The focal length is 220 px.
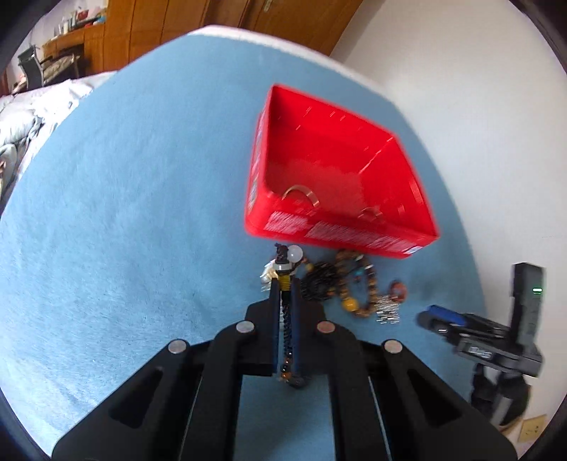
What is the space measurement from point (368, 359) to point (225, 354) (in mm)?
50

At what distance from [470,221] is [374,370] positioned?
0.71 m

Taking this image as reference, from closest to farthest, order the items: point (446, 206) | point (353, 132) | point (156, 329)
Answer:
point (156, 329)
point (353, 132)
point (446, 206)

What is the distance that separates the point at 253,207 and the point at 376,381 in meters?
0.16

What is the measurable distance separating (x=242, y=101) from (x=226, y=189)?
0.21 metres

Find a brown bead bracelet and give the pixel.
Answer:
[358, 283]

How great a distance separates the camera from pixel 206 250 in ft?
0.63

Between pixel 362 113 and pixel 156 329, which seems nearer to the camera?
pixel 156 329

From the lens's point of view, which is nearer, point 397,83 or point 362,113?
point 362,113

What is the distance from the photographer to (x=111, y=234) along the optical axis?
0.525 ft

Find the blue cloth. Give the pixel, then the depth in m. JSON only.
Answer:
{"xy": [124, 212], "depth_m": 0.175}

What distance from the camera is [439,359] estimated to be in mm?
224

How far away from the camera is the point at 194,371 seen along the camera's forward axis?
0.204 ft

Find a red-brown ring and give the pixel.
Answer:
(398, 290)

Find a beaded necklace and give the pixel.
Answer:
(288, 333)

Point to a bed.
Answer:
[21,117]

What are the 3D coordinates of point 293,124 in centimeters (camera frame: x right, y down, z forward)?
(1.5, -18.9, 34.3)

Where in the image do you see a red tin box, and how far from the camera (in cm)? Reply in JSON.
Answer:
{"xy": [340, 170], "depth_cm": 32.6}

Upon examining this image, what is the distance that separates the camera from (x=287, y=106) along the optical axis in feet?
1.03

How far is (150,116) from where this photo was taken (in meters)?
0.24

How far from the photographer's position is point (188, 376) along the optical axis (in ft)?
0.19

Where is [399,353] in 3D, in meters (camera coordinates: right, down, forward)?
(0.041, 0.043, 0.062)

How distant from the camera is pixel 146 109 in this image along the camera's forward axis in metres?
0.25
